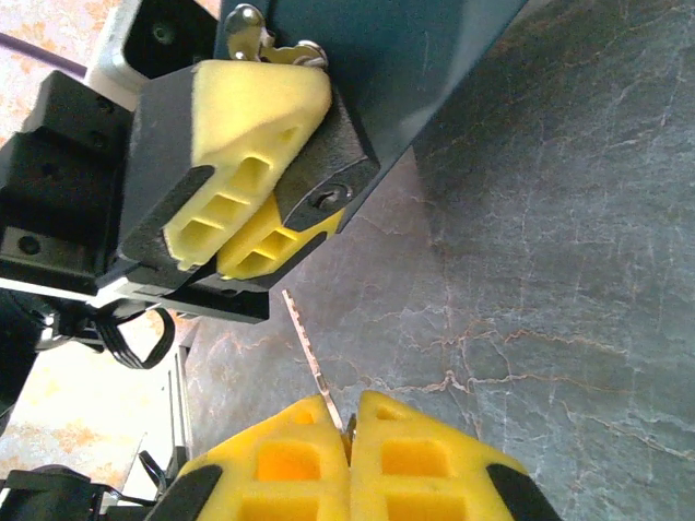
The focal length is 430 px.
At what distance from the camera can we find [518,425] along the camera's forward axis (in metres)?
0.14

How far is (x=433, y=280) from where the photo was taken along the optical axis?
19.9 centimetres

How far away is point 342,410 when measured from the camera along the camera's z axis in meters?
0.08

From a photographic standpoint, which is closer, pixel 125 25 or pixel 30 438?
pixel 125 25

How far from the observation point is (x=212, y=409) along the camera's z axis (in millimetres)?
424

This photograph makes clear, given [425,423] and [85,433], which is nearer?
[425,423]

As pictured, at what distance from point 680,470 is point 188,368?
550 mm

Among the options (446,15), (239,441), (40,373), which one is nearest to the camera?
(239,441)

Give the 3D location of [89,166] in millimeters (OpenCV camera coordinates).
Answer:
(-85, -31, 139)

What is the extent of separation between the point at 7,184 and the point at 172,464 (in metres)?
0.43

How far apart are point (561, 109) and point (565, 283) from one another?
71 millimetres

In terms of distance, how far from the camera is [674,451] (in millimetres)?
103

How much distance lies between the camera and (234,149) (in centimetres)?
10.7

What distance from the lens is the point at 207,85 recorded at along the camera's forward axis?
0.11 m

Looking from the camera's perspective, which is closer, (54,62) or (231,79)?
(231,79)

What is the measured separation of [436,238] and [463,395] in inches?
2.98

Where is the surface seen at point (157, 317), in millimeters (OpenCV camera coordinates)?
(-281, 84, 634)

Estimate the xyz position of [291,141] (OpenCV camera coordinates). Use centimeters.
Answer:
(-1.5, -3.1, 11.1)

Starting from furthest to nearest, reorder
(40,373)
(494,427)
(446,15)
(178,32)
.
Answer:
1. (40,373)
2. (178,32)
3. (494,427)
4. (446,15)

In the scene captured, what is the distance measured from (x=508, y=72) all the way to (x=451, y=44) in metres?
0.12

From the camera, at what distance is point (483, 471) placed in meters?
0.06

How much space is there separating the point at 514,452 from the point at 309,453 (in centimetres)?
9.6

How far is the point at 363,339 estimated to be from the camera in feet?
0.77
